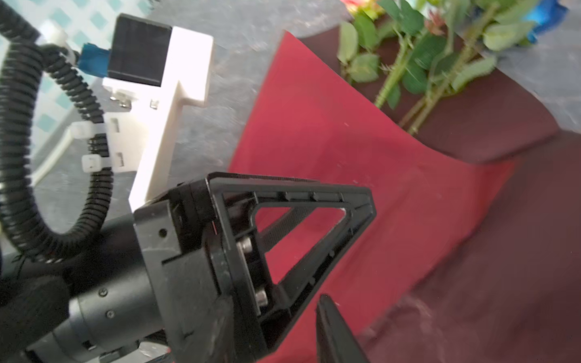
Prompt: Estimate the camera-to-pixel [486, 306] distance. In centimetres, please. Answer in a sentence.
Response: The camera sees pixel [486, 306] at a depth of 23.9 cm.

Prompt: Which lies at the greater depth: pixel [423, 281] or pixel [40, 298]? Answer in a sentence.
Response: Of pixel [423, 281] and pixel [40, 298], the one sitting further away is pixel [423, 281].

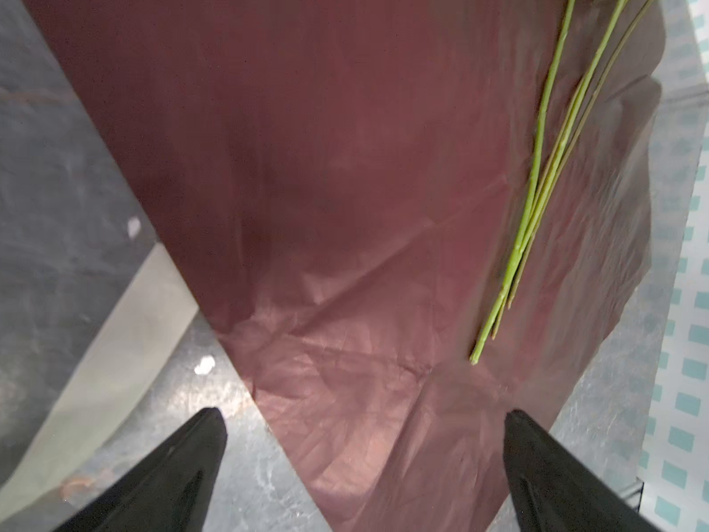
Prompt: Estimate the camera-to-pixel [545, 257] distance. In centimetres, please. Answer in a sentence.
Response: The camera sees pixel [545, 257] at a depth of 27.5 cm.

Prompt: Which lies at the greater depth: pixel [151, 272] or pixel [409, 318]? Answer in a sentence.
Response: Of pixel [151, 272] and pixel [409, 318], the one sitting further away is pixel [409, 318].

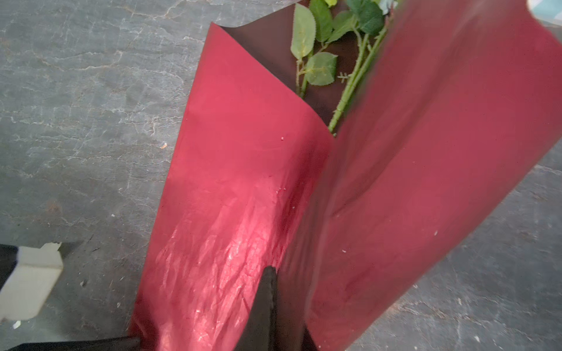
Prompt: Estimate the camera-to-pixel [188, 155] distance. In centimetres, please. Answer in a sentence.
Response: The camera sees pixel [188, 155] at a depth of 20.6 cm.

